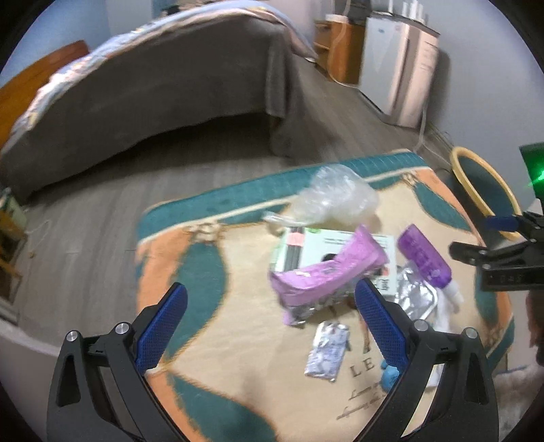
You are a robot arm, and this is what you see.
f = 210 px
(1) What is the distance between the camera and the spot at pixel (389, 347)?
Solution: That's 64 millimeters.
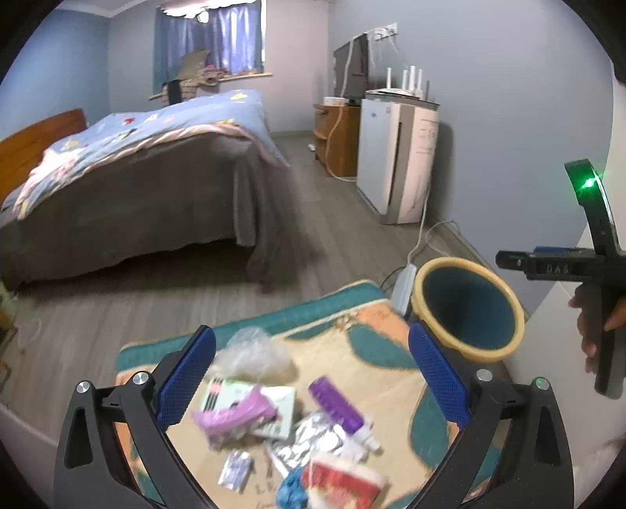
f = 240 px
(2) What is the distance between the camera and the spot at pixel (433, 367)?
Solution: That's 83 millimeters.
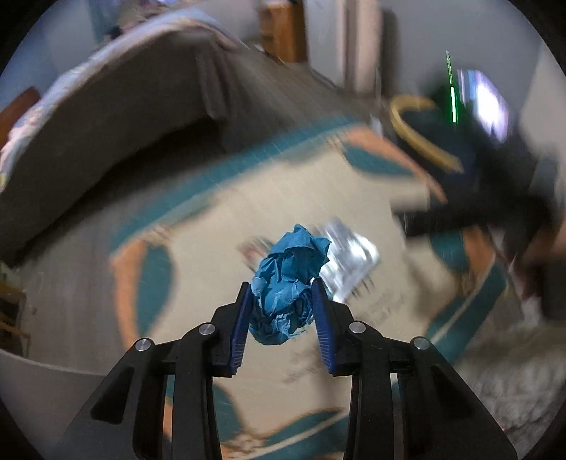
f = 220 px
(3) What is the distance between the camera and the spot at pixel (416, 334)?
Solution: That's 189 millimeters.
